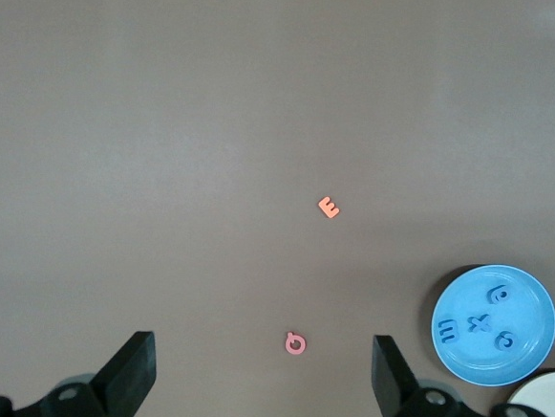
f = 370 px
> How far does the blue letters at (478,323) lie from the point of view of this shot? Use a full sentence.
The camera sees the blue letters at (478,323) at a depth of 23.3in.
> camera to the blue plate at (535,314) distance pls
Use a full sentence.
From the lens, the blue plate at (535,314) is about 23.0in away.
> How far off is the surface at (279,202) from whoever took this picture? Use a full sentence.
The surface at (279,202) appears at a camera distance of 23.7in.
